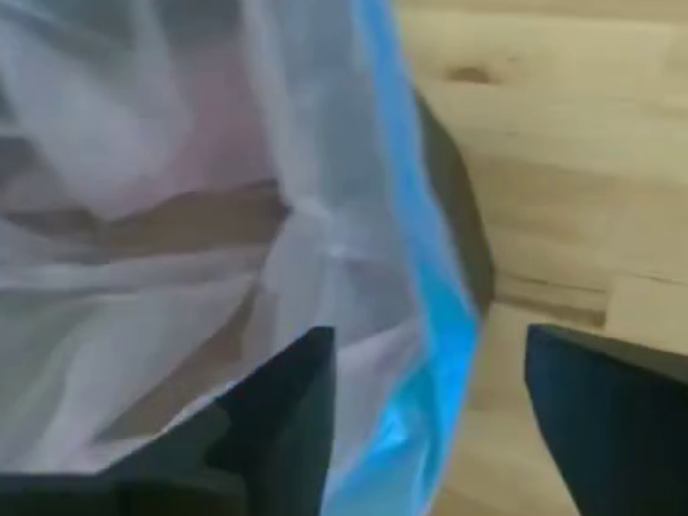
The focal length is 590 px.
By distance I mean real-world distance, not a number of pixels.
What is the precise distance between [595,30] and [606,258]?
13.6 cm

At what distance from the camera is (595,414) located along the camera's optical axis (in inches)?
2.87

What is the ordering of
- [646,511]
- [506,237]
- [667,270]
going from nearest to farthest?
[646,511]
[667,270]
[506,237]

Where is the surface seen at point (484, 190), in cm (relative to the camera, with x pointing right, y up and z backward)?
(8.9, 4.3, -36.7)

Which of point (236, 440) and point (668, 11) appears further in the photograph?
point (668, 11)

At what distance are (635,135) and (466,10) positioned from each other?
0.136 meters

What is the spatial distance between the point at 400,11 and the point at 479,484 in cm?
31.3

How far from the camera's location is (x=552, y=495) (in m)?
0.344

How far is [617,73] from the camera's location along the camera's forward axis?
333 mm

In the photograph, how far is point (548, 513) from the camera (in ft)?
1.130

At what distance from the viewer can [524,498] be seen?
35.1 centimetres

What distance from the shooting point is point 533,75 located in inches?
14.00

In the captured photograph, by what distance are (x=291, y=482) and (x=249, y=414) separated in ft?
0.041

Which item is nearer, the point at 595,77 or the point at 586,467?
the point at 586,467

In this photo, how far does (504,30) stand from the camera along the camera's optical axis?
364 millimetres

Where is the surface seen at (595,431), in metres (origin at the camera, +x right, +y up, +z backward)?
(0.032, -0.022, -0.073)

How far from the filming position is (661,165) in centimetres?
32.1
